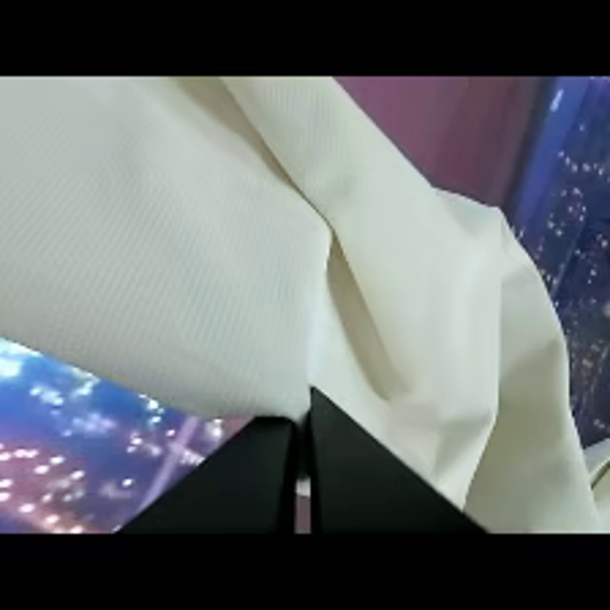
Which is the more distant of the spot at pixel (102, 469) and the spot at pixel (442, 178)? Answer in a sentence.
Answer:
My answer is the spot at pixel (442, 178).
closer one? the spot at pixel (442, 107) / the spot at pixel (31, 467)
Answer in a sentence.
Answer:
The spot at pixel (31, 467) sits closer.
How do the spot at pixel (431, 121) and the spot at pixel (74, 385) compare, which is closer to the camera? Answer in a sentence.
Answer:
The spot at pixel (74, 385) is closer.
